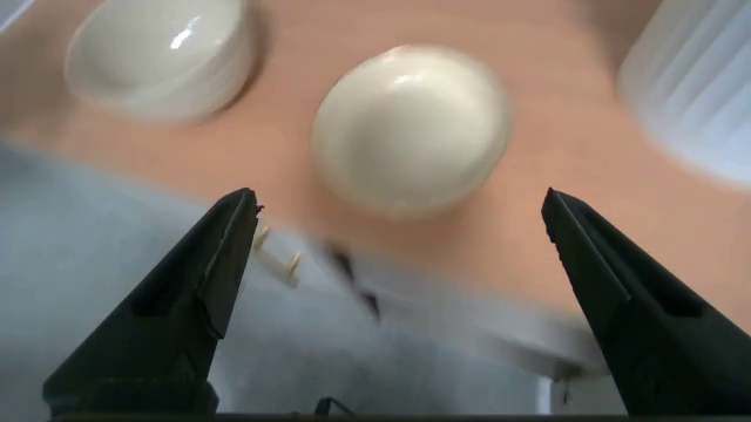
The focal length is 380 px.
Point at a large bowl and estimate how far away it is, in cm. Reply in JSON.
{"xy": [160, 59], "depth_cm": 37.3}
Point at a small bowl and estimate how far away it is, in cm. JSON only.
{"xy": [413, 122], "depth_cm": 32.3}
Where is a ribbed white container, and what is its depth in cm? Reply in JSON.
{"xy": [687, 65], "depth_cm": 23.3}
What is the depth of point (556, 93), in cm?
30.8
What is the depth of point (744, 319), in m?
0.23
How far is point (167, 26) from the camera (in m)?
0.37
